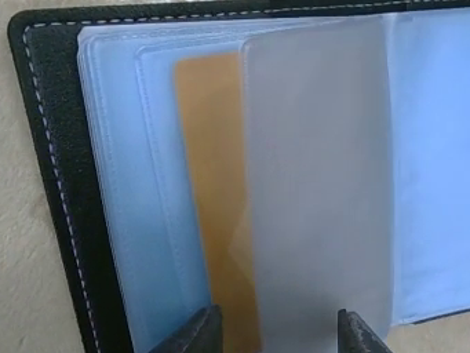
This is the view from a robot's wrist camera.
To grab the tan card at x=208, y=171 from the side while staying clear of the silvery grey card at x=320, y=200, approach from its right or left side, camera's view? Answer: left
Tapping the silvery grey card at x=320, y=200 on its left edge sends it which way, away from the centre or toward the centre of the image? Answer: away from the centre
